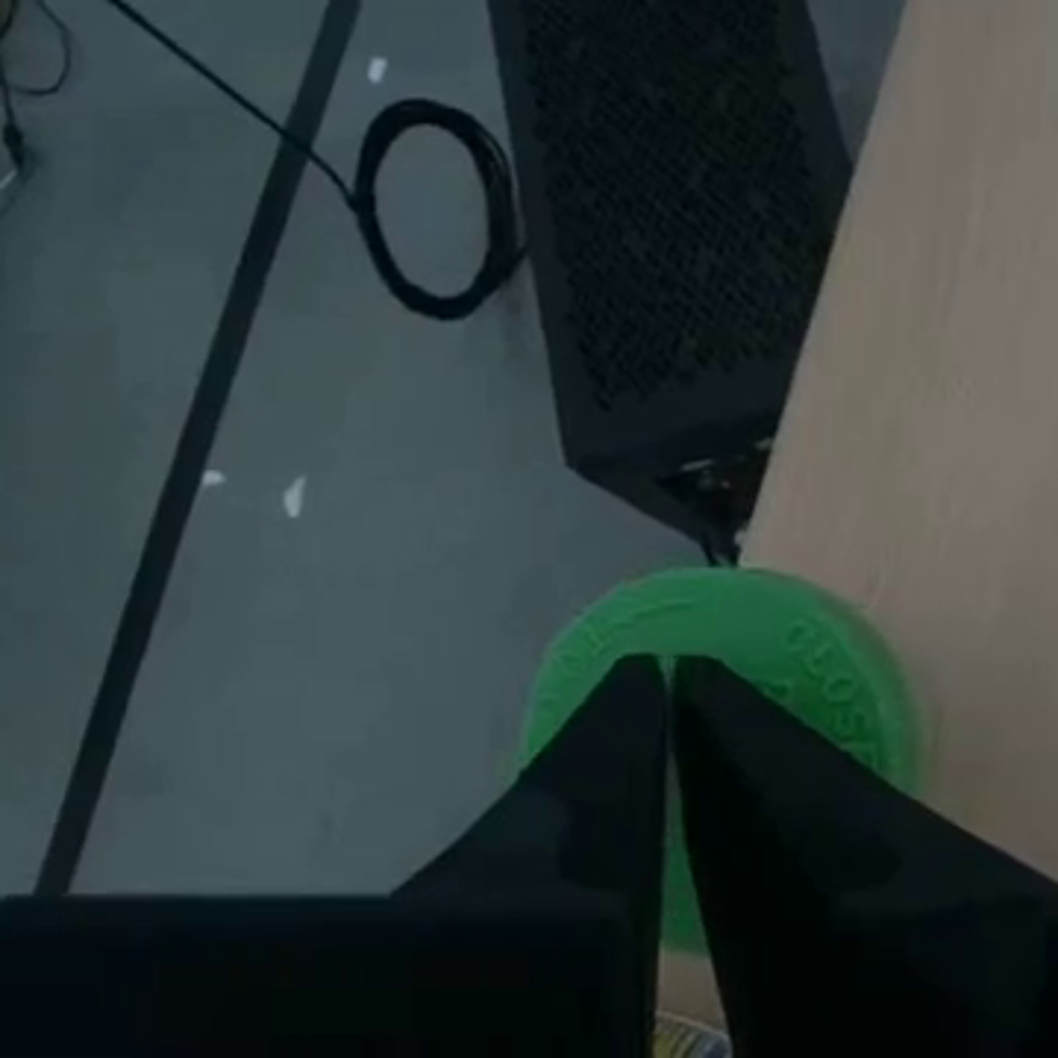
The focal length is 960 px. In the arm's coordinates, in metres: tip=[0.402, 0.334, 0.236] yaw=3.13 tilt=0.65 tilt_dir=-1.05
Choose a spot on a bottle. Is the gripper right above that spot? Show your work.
Bottle: pixel (836, 683)
Spot straight below the gripper: (796, 714)
Gap right in the picture ≈ 0.018 m
Gap up in the picture ≈ 0.002 m
Picture right, in the arm's axes = (cos(yaw), sin(yaw)) = (cos(3.13), sin(3.13)) = (-1.000, 0.012)
Picture up, in the arm's axes = (-sin(yaw), cos(yaw)) = (-0.012, -1.000)
Move = gap right × picture right + gap up × picture up = 0.018 × (-1.000, 0.012) + 0.002 × (-0.012, -1.000) = (-0.018, -0.002) m
Goal = tip + move = (0.402, 0.334) + (-0.018, -0.002) = (0.384, 0.332) m
Distance to move = √((-0.018)² + (-0.002)²) = 0.018 m
Lined up (within 0.02 m)? 0.018 < 0.02, so yes
